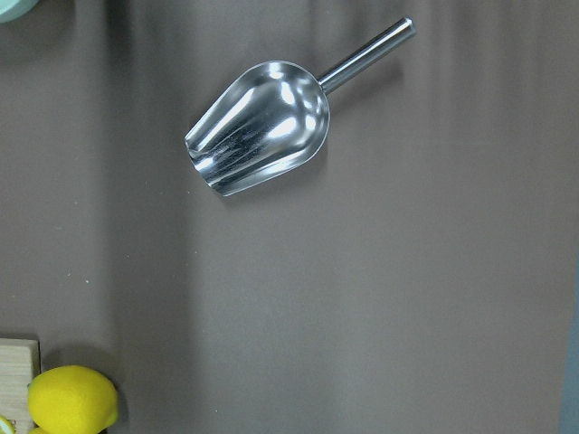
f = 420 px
the spot at 233,184 depth	41.3 cm
the spot at 215,197 distance from viewpoint	42.8 cm
range to the spot at 323,119	37.7 cm
